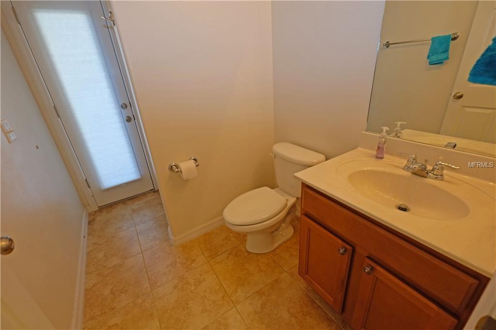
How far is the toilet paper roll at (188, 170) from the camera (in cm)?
149.6
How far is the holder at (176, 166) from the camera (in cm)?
151.5
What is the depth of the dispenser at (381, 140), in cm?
107.2
